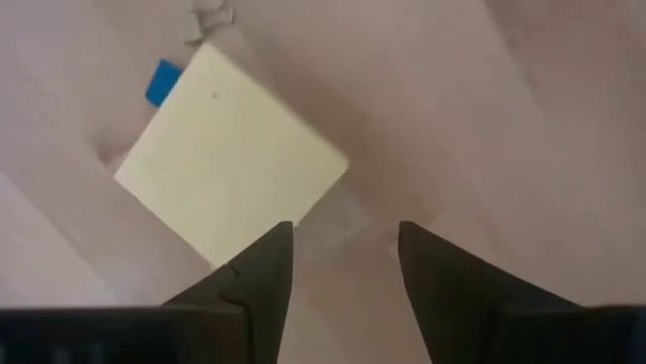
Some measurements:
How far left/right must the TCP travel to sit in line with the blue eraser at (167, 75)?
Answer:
left 81 mm
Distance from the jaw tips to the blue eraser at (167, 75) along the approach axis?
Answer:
63 mm
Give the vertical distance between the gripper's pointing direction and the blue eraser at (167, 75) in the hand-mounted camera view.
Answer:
up 48 mm
